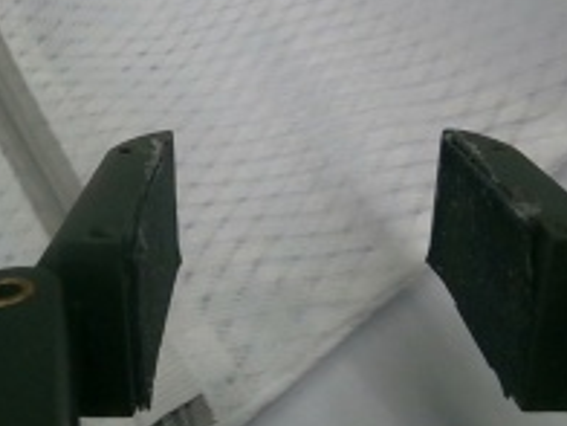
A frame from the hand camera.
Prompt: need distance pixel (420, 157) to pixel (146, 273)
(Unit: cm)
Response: That's roughly 8.4cm.

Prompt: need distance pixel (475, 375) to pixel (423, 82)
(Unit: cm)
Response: That's roughly 7.0cm.

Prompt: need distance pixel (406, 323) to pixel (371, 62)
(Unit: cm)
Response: That's roughly 6.7cm.

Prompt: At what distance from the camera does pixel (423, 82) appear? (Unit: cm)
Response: 15.3cm from the camera.

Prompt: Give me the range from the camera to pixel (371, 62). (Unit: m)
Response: Approximately 0.159m.

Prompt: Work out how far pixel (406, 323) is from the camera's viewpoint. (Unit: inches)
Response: It's roughly 5.1in from the lens.

